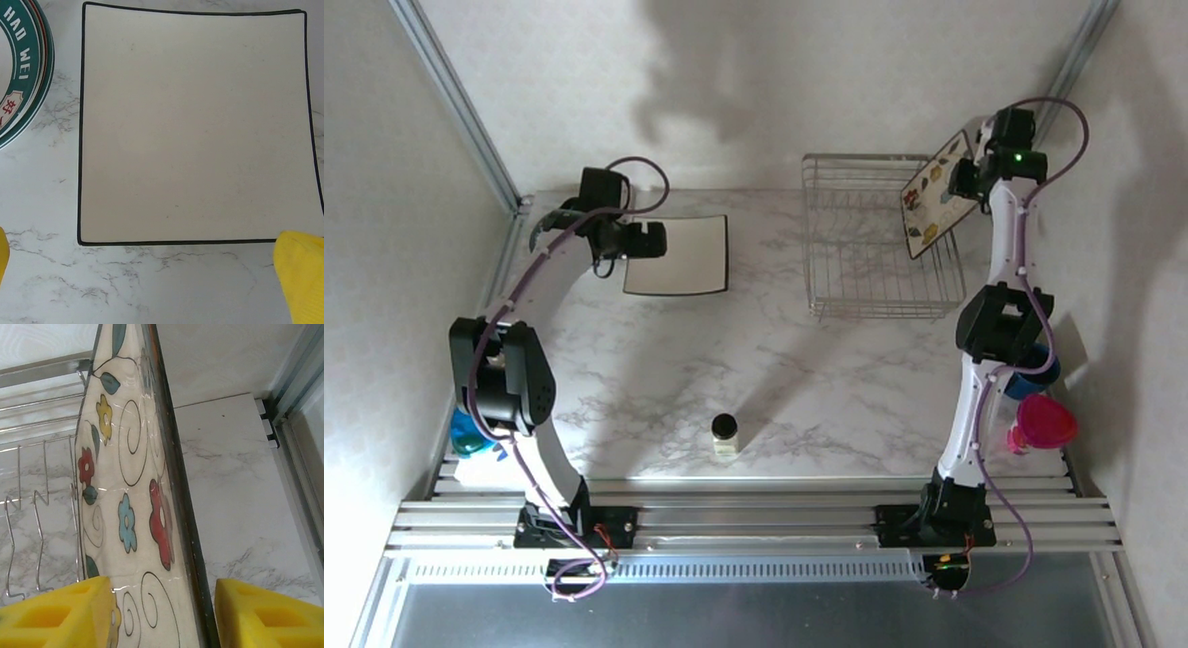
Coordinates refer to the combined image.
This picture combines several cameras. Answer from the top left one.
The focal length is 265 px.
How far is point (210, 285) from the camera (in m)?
0.251
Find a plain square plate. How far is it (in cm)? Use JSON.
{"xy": [194, 121], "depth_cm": 26.7}
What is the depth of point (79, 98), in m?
0.263
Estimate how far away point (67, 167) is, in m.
0.255
